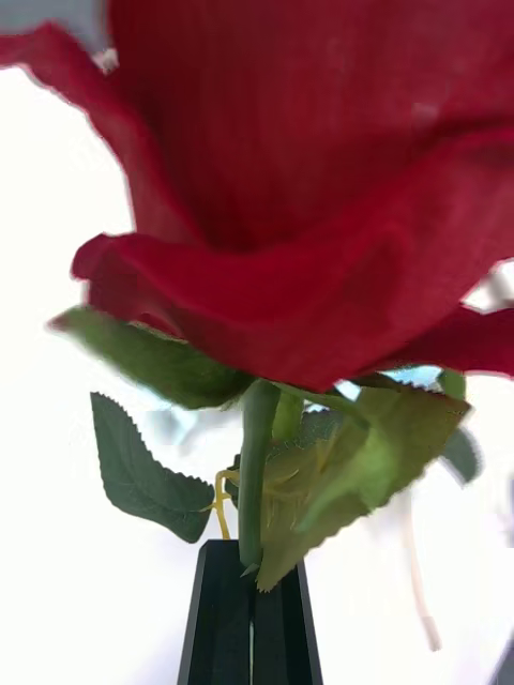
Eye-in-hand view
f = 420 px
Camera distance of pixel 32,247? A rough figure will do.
311 millimetres
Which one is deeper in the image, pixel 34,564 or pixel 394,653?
pixel 394,653
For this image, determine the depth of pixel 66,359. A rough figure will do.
301 millimetres
